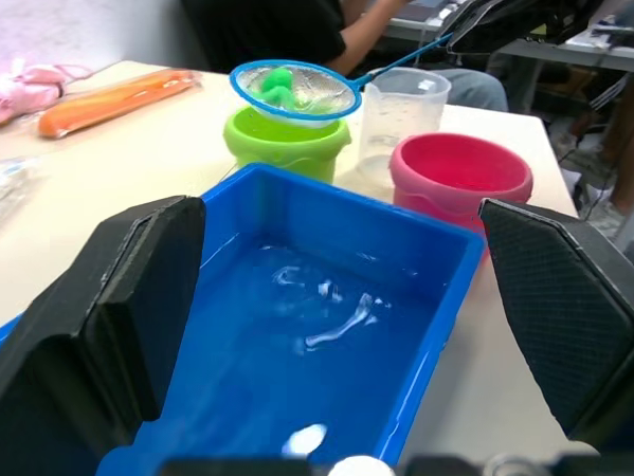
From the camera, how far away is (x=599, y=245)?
6.8 centimetres

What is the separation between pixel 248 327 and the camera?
28.3cm

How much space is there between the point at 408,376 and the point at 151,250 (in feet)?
0.518

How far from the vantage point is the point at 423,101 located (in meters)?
0.418

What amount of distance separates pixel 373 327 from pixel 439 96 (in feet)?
0.829

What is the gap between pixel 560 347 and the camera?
0.227 ft

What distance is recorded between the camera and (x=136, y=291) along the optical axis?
2.38 inches

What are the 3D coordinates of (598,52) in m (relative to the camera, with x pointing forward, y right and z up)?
(1.036, 0.718, 0.474)

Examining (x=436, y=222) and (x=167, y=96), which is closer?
(x=436, y=222)

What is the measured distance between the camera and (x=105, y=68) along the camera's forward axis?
2.639 feet

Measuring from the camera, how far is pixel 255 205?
342 millimetres

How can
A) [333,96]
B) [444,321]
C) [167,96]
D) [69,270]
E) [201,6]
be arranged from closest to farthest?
[69,270] < [444,321] < [333,96] < [167,96] < [201,6]

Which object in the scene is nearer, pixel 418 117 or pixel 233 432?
pixel 233 432

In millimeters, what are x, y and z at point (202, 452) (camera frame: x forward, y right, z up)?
(218, -60, -112)

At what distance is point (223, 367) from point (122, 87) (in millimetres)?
553

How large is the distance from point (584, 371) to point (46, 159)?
0.569m

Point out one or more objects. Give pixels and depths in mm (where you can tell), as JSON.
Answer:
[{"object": "seated person", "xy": [300, 20], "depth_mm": 894}, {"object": "clear cup", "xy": [404, 123]}]

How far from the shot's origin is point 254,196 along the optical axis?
33.6 cm
